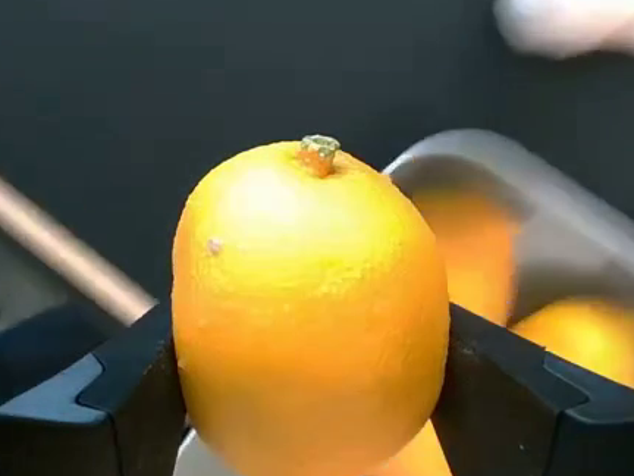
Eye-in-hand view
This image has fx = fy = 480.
1. Tell me the distance from the viewpoint to the orange-yellow round fruit located at (x=308, y=306).
A. 7.1cm B. 4.1cm
A
2. What's the range from the camera to the spot at (x=62, y=74)?
A. 100.4cm B. 51.1cm C. 26.1cm D. 13.3cm
C
3. Say whether the spot at (x=304, y=345) sits closer to the lens than the spot at (x=131, y=260) does.
A. Yes B. No
A
4. So how far away from us is the spot at (x=424, y=50) in this picture?
A. 55.8cm B. 13.7cm C. 21.8cm D. 34.9cm
C
5. What's the depth of the spot at (x=423, y=9) in this frame?
A. 21.4cm B. 71.7cm C. 39.2cm
A
